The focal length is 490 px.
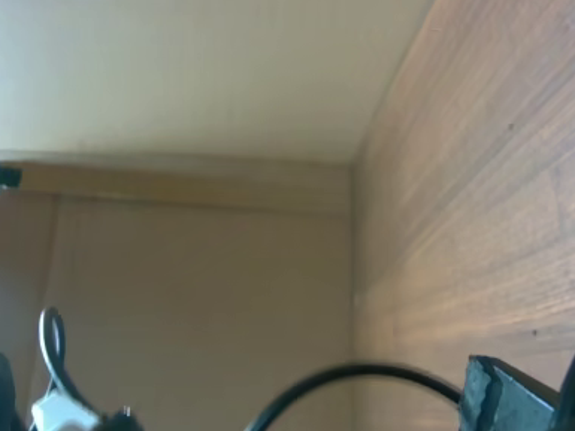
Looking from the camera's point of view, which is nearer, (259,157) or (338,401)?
(338,401)

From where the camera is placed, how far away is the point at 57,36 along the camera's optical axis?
2.108ft

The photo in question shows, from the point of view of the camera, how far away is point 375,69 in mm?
706

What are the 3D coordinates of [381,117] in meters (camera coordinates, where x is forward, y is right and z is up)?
(0.779, 0.147, 0.156)

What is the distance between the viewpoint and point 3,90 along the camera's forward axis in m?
0.768

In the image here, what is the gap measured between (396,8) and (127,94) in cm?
44.0

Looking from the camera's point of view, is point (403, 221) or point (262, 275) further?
point (262, 275)

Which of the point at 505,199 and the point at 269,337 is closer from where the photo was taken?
the point at 505,199

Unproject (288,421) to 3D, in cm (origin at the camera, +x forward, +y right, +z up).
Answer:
(85.8, 0.1, -35.9)

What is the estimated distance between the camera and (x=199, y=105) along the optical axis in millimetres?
801

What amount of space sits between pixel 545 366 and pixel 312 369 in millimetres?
587

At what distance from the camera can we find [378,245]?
2.514ft

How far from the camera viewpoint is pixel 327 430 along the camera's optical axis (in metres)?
0.854

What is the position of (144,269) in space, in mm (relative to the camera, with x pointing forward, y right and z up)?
(935, -283, -106)

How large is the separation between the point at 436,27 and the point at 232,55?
0.277m

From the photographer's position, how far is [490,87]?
433 millimetres

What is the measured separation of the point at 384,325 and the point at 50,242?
0.670m

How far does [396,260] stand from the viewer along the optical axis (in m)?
0.677

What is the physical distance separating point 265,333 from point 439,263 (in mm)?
461

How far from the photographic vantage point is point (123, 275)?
3.054ft

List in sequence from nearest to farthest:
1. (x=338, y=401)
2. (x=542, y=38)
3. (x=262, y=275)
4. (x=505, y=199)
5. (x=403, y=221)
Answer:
(x=542, y=38), (x=505, y=199), (x=403, y=221), (x=338, y=401), (x=262, y=275)

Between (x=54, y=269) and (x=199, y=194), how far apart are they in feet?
1.068

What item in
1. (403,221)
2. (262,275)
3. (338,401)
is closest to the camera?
(403,221)
